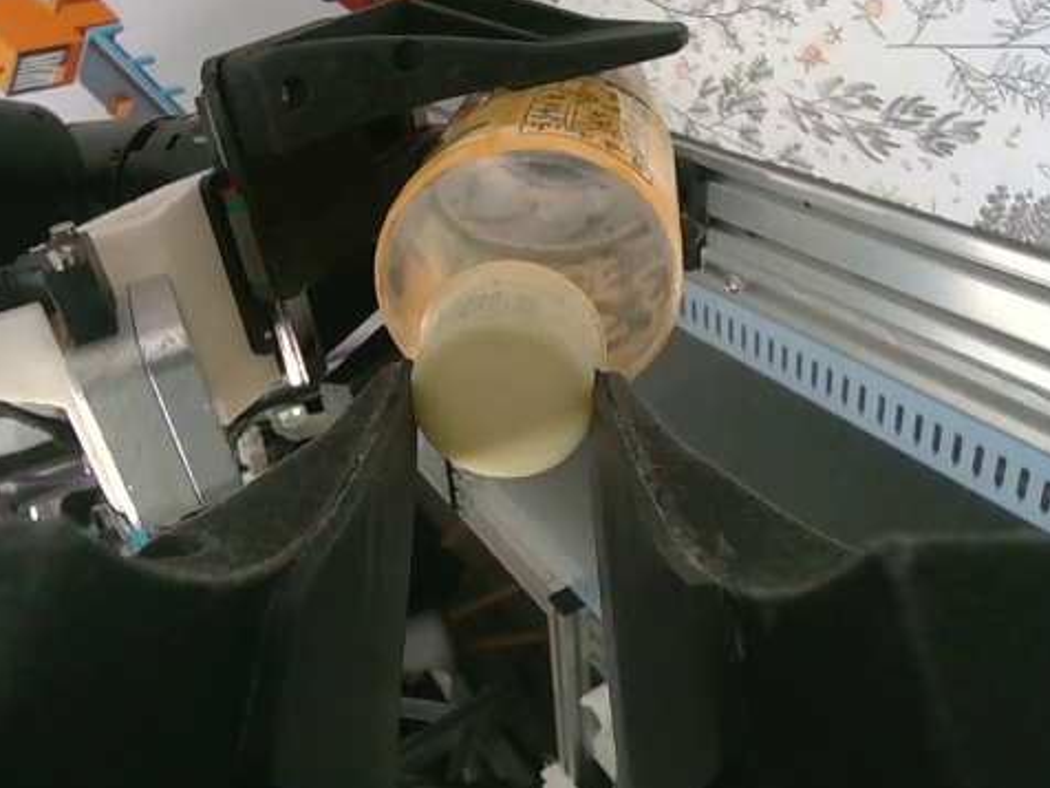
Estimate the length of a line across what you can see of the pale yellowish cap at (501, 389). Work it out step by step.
Real size ≈ 3.8 cm
Edges: (485, 474), (527, 264)
Size in pixels = sqrt((527 - 485)^2 + (474 - 264)^2) = 214 px
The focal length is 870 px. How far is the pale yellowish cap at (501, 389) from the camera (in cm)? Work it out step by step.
Distance = focal length * real size / size in pixels = 870 * 3.8 / 214 = 15.4 cm
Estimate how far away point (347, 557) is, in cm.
6.9
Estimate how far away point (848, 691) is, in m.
0.037
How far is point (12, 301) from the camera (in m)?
0.201
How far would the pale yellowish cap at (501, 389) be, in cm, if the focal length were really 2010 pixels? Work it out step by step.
Distance = focal length * real size / size in pixels = 2010 * 3.8 / 214 = 35.7 cm
